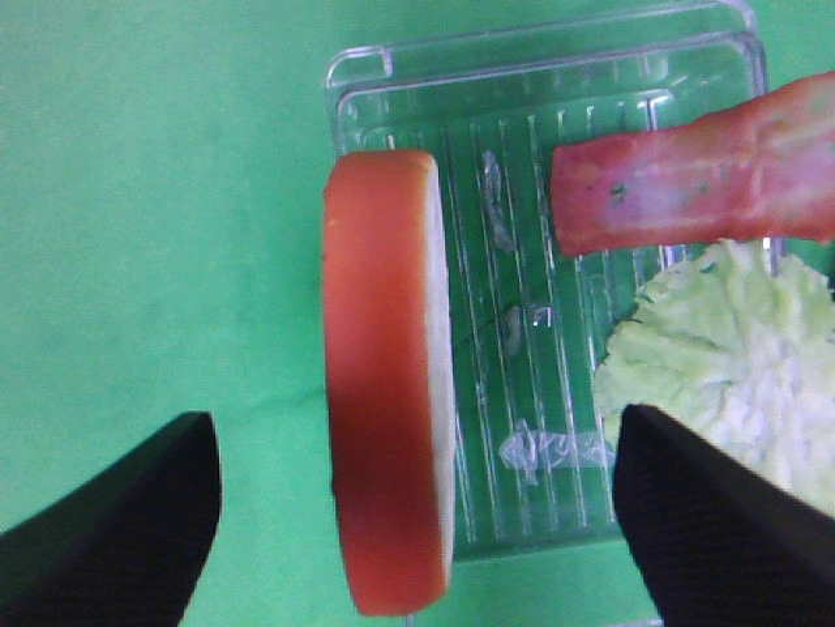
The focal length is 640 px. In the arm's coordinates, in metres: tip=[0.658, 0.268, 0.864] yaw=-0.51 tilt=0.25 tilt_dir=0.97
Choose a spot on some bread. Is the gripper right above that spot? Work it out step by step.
Bread: at (386, 379)
Where the gripper would land: (414, 454)
Error right in the image ≈ -0.006 m
Error up in the image ≈ 0.016 m
Image right, in the arm's axes = (cos(yaw), sin(yaw)) = (cos(-0.51), sin(-0.51)) = (0.873, -0.488)
Image up, in the arm's axes = (-sin(yaw), cos(yaw)) = (0.488, 0.873)
Move = error right · image right + error up · image up = -0.006 · (0.873, -0.488) + 0.016 · (0.488, 0.873) = (0.003, 0.017) m
Goal = tip + move = (0.658, 0.268) + (0.003, 0.017) = (0.661, 0.285) m
Distance to move = √(0.003² + 0.017²) = 0.017 m
Lined up (within 0.02 m)? 0.017 < 0.02, so yes
